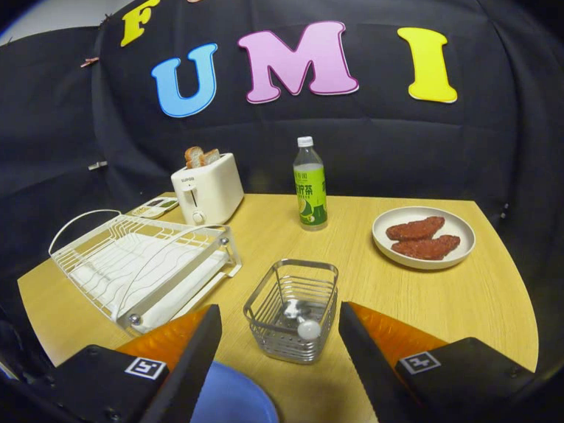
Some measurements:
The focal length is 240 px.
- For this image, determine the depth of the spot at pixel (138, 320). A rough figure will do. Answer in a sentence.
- The distance from the camera to the spot at pixel (138, 320) is 22 cm.
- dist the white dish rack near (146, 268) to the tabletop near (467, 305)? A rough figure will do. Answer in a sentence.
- The actual distance between the white dish rack near (146, 268) and the tabletop near (467, 305) is close to 56 cm.
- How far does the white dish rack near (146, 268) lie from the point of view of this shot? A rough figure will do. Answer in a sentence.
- From the lens, the white dish rack near (146, 268) is about 42 cm away.
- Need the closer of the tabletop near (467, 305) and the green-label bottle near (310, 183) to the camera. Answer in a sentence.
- Of the tabletop near (467, 305) and the green-label bottle near (310, 183), the shallower in depth is the tabletop.
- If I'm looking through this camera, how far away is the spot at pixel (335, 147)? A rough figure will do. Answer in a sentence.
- From the lens, the spot at pixel (335, 147) is about 67 cm away.
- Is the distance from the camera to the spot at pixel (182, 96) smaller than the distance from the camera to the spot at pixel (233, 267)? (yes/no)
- No.
